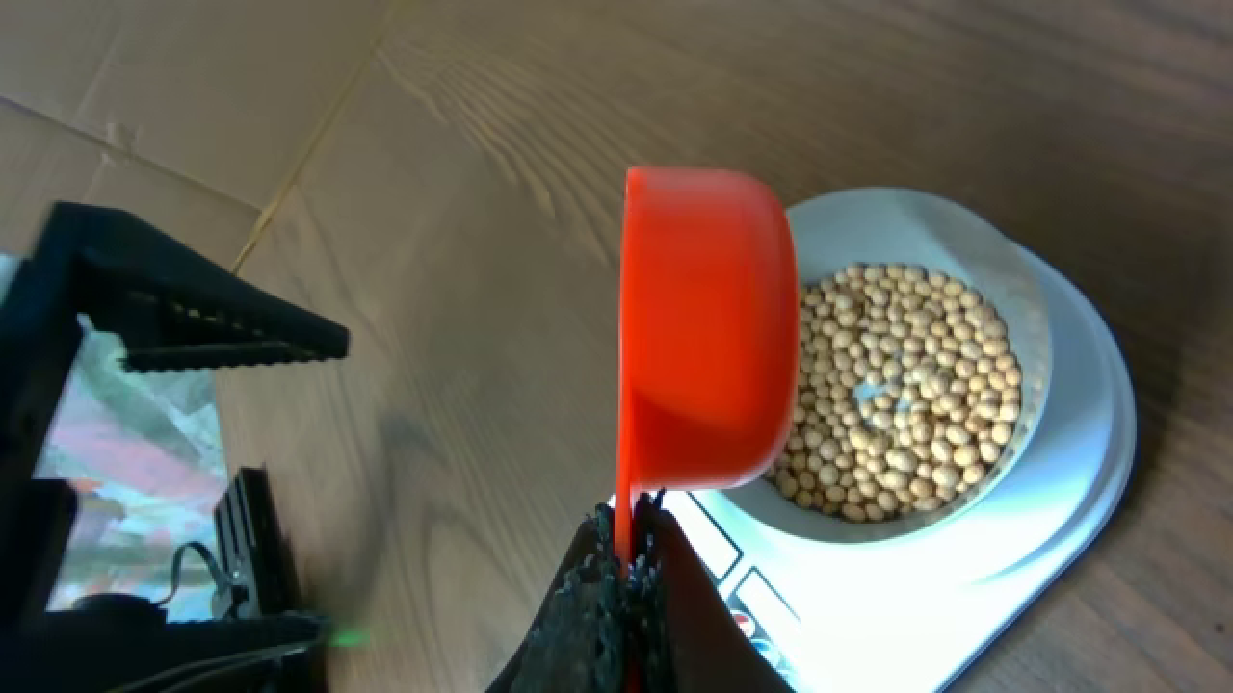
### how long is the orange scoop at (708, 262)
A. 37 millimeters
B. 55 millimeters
B. 55 millimeters

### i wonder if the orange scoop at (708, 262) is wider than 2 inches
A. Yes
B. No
B. No

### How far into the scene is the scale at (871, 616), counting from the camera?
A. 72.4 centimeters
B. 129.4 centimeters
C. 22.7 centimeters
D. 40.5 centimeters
C. 22.7 centimeters

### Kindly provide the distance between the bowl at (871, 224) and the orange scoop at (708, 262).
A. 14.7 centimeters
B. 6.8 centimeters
A. 14.7 centimeters

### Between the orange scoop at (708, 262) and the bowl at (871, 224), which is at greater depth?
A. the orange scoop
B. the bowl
B. the bowl

